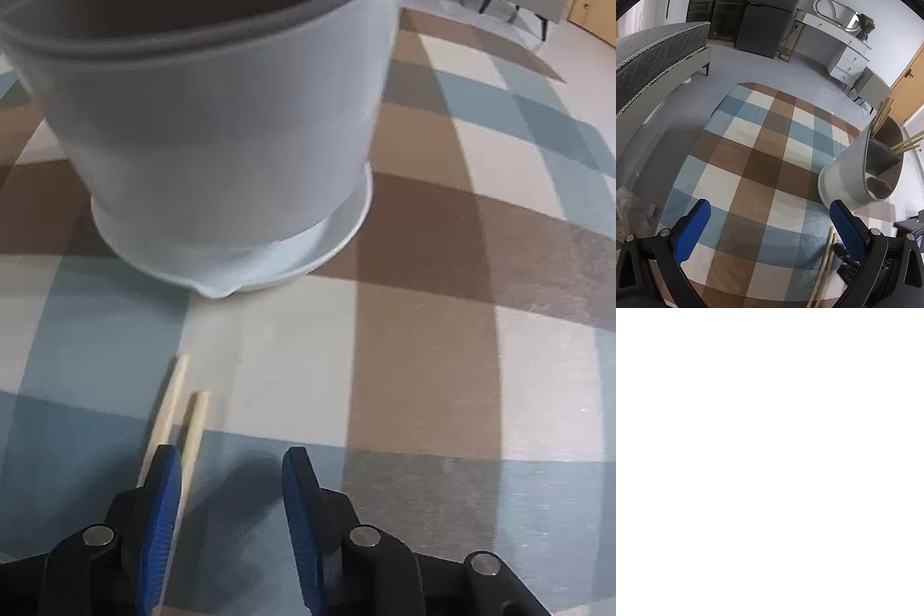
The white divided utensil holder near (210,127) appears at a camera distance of 3.0 inches.
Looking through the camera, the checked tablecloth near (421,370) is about 5.8 inches away.
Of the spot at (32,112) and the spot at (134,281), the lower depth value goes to the spot at (134,281).
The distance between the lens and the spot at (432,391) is 5.7 inches.
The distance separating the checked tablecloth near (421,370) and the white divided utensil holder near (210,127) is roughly 4.4 inches.
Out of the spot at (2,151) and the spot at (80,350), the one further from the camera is the spot at (2,151).
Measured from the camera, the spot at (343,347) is 5.8 inches away.
